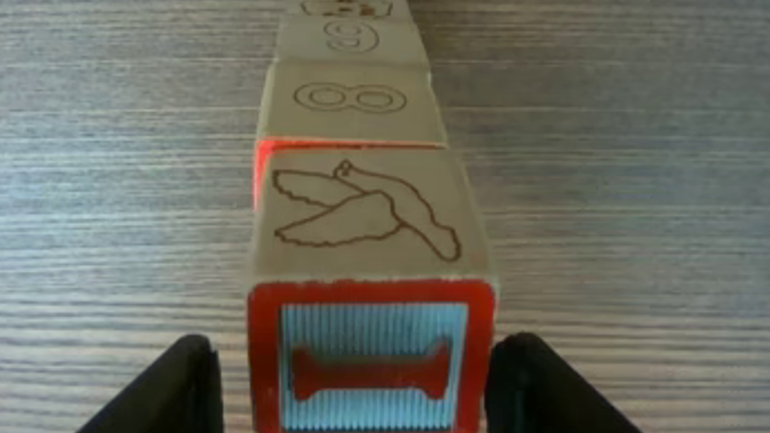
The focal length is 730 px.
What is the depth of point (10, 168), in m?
0.211
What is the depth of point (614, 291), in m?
0.241
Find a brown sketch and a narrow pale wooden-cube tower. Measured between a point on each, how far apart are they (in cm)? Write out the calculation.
Brown sketch: pixel (376, 204), depth: about 9.6 cm
Narrow pale wooden-cube tower: pixel (371, 268), depth: about 8.4 cm
Offset across the image: about 0.6 cm
Depth offset = 9.6 - 8.4 = 1.2 cm
Straight-line distance = sqrt(offset across the image^2 + depth offset^2) = sqrt(0.6^2 + 1.2^2) = 1.3 cm
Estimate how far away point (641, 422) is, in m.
0.271
